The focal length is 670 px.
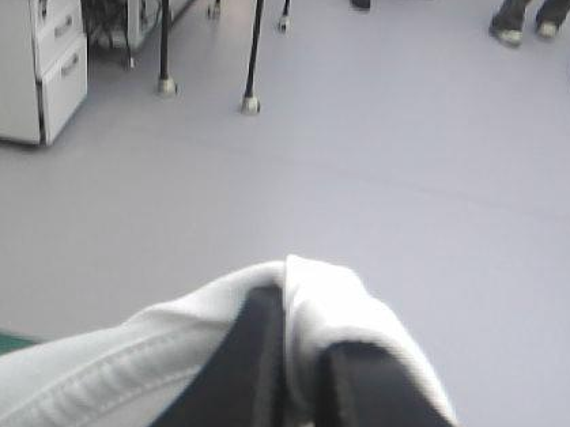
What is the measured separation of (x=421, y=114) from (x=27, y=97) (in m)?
1.512

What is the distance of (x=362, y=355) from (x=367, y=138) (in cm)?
247.6

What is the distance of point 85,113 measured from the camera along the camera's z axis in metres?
2.418

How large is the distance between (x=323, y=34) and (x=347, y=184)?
1.308 meters

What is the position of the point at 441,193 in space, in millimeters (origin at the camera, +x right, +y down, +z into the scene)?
(534, -68, 2293)

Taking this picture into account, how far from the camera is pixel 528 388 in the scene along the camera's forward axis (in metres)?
1.659

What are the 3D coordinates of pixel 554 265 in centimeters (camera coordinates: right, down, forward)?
(81.7, 15.7, 206.0)

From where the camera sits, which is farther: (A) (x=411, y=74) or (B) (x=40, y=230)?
(A) (x=411, y=74)

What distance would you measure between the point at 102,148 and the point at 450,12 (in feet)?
7.953

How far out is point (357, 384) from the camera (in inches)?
3.46

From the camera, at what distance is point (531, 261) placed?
6.746 feet

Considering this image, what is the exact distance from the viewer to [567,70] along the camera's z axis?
3.374 meters

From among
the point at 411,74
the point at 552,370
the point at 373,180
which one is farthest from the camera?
the point at 411,74

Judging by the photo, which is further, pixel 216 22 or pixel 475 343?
pixel 216 22

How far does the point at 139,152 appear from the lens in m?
2.258

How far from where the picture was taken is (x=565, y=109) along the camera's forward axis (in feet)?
9.775

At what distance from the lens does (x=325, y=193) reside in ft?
7.231

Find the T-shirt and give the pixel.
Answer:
(64, 410)
